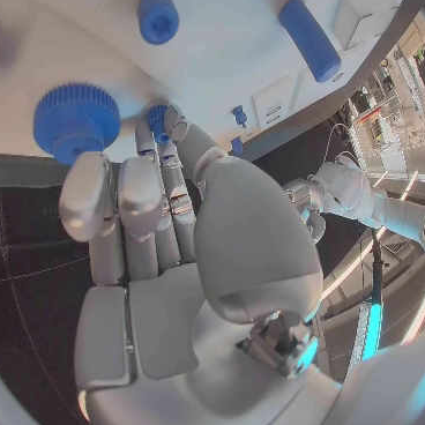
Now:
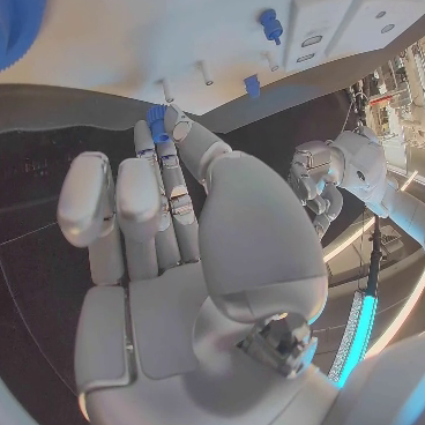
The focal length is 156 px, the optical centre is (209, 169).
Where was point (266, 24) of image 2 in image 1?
[236, 115]
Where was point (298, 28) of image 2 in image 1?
[259, 109]
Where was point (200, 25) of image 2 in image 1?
[194, 125]
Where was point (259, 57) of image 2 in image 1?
[237, 128]
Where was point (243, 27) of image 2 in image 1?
[221, 118]
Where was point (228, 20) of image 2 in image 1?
[211, 118]
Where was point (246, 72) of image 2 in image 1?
[230, 138]
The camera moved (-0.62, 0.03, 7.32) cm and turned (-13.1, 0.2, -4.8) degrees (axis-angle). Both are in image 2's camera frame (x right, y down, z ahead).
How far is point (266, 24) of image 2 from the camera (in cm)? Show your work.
Same point in image 1: (236, 115)
Lens distortion: too large to triangulate
Estimated depth ~ 9.8 cm
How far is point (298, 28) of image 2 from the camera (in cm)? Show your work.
Same point in image 1: (259, 109)
Lens distortion: too large to triangulate
Estimated depth ~ 10.4 cm
